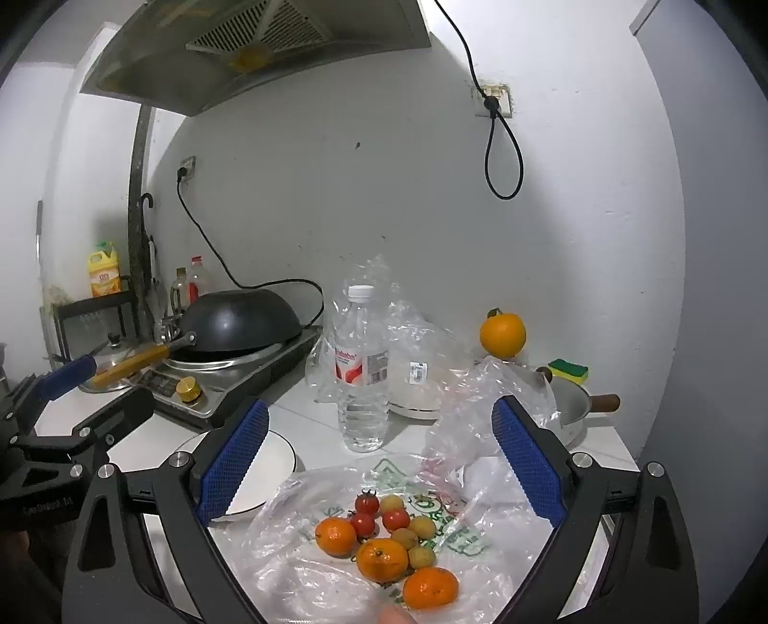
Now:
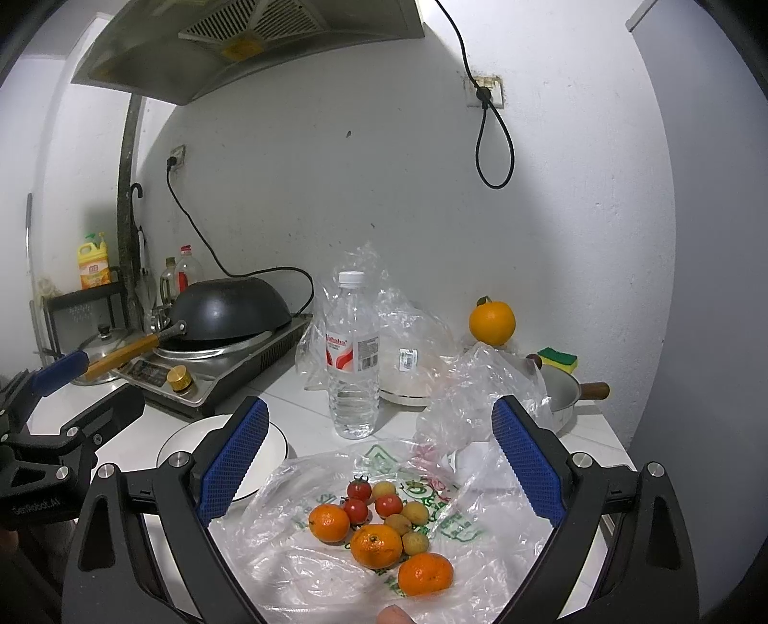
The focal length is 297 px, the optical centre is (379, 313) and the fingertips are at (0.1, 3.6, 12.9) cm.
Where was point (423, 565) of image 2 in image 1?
[428, 579]
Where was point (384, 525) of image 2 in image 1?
[391, 539]
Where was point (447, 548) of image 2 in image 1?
[453, 562]
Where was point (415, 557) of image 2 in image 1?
[421, 571]
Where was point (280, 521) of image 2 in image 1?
[286, 533]
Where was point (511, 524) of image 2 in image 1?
[519, 538]
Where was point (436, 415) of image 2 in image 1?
[445, 430]
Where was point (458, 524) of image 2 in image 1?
[465, 539]
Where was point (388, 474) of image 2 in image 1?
[396, 487]
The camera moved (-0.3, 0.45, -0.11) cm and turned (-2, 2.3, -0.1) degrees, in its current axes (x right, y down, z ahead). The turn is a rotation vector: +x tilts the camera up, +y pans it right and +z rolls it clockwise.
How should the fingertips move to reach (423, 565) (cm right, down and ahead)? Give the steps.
Match in image 1: (428, 579)
Lens distortion: too large to triangulate
Depth ~ 16.4 cm
Right of the camera ~ 3.3 cm
Down from the camera ~ 19.3 cm
From the fingertips = (right, down, depth) - fingertips = (3.3, 19.3, 16.4) - (0.1, 3.6, 12.9) = (3.2, 15.7, 3.5) cm
If I closed now, would that point be between the fingertips? no
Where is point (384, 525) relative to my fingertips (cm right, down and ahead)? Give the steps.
Match in image 1: (391, 539)
Lens distortion: too large to triangulate
Depth ~ 21.4 cm
Right of the camera ~ 0.4 cm
Down from the camera ~ 18.8 cm
From the fingertips = (right, down, depth) - fingertips = (0.4, 18.8, 21.4) - (0.1, 3.6, 12.9) = (0.3, 15.2, 8.5) cm
If I closed now, would that point be between the fingertips? no
